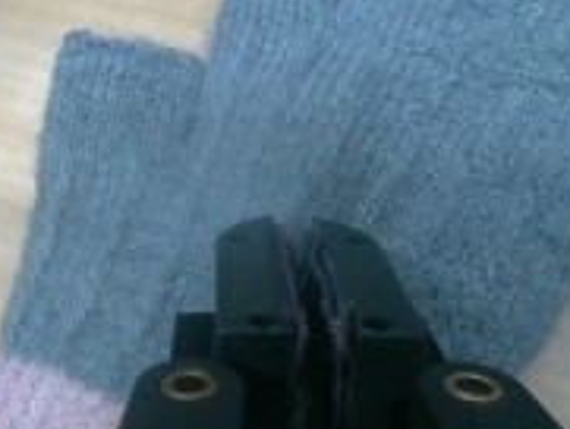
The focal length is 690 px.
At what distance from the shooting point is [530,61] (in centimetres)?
10.5

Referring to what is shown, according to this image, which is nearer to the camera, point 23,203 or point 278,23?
point 278,23

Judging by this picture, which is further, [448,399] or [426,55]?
[426,55]

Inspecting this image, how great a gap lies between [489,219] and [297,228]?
0.03 m

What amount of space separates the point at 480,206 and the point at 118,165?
0.05 m

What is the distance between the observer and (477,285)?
99mm

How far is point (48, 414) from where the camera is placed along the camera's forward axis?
9.8 cm

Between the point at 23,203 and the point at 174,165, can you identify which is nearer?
the point at 174,165

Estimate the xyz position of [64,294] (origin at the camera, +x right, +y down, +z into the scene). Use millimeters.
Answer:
(-34, 12, 101)

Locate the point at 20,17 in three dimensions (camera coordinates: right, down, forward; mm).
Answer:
(-80, -60, 204)

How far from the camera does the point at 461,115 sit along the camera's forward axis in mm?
103

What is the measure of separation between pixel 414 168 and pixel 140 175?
41 mm

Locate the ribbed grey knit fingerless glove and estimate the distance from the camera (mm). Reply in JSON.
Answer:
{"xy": [439, 140], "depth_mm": 102}

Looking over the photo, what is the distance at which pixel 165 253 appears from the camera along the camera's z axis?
10.0 centimetres

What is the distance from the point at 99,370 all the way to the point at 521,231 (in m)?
0.06

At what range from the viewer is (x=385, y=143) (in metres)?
0.10

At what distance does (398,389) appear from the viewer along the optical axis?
72 millimetres

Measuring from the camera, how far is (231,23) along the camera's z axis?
0.11 metres
